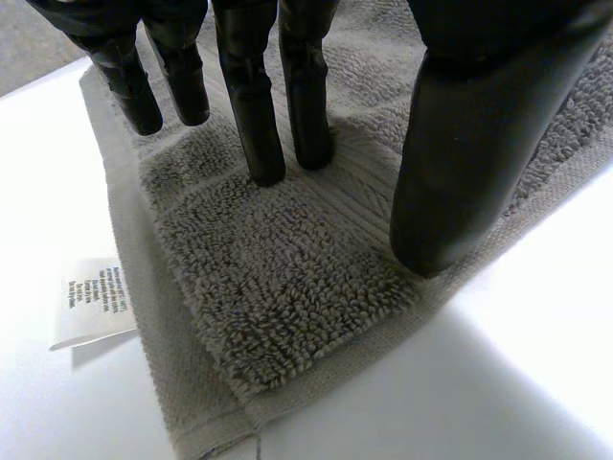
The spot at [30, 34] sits 552 millimetres from the camera.
